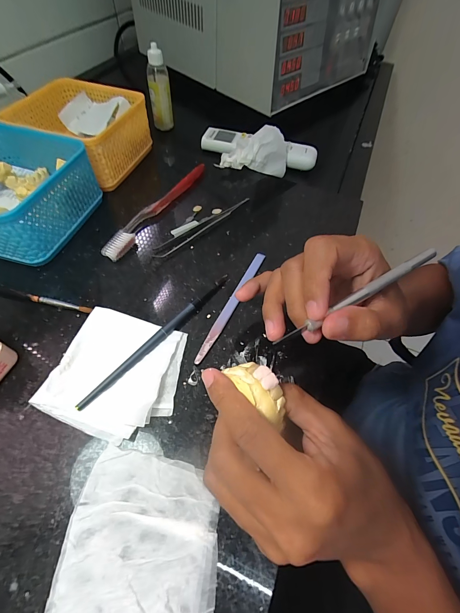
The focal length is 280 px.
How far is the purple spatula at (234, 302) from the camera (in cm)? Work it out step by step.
Opposite edges: (263, 254), (195, 365)
Physical span across the view ≈ 12.4 cm
Apparent span = sqrt((263 - 195)^2 + (365 - 254)^2) = 130 px
Distance from the camera = focal length * physical span / apparent span = 280 * 12.4 / 130 = 26.7 cm
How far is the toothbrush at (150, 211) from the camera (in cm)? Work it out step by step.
Opposite edges: (107, 257), (201, 163)
Physical span across the view ≈ 15.8 cm
Apparent span = sqrt((201 - 107)^2 + (257 - 163)^2) = 133 px
Distance from the camera = focal length * physical span / apparent span = 280 * 15.8 / 133 = 33.3 cm
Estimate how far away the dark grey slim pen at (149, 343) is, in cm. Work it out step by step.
Opposite edges: (76, 409), (227, 278)
Physical span across the view ≈ 17.3 cm
Apparent span = sqrt((227 - 76)^2 + (409 - 278)^2) = 200 px
Distance from the camera = focal length * physical span / apparent span = 280 * 17.3 / 200 = 24.2 cm
